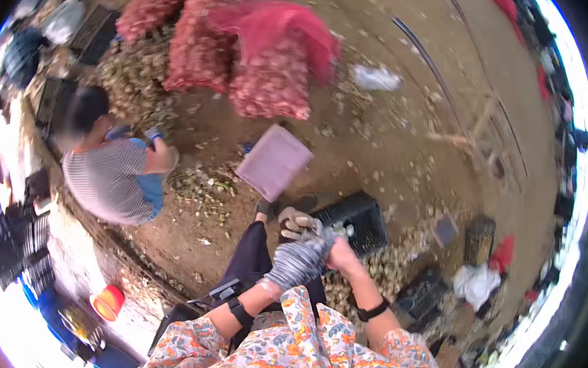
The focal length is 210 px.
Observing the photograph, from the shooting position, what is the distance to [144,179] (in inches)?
31.04

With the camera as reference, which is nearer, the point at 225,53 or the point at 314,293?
the point at 314,293

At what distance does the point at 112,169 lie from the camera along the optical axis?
59.6 cm

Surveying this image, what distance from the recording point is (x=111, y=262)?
109.6cm

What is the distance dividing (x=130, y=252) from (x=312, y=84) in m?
1.660

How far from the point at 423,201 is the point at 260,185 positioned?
3.869 feet

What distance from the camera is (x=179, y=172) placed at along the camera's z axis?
111.9 cm

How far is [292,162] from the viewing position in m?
0.980

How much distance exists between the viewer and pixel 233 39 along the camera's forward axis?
2.844 ft

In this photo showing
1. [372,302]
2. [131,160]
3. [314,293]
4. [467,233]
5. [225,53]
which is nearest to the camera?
[372,302]

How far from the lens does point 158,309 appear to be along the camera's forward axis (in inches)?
48.24

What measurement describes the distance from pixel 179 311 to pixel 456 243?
2451 mm

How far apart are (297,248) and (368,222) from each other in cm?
91.4

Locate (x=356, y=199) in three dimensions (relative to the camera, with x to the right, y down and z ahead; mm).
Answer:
(350, 82, 1141)

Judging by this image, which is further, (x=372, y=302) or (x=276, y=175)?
(x=276, y=175)

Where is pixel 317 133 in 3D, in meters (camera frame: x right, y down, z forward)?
(0.134, -0.282, 1.169)

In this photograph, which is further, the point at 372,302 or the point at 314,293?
the point at 314,293

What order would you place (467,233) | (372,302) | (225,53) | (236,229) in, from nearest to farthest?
(372,302), (225,53), (236,229), (467,233)

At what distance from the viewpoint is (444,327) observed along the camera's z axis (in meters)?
1.813

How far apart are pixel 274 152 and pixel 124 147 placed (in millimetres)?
648

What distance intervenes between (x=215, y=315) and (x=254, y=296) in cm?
8.6

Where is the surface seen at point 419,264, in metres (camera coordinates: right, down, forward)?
(1.043, 0.652, 1.441)

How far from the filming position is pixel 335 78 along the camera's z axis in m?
1.073
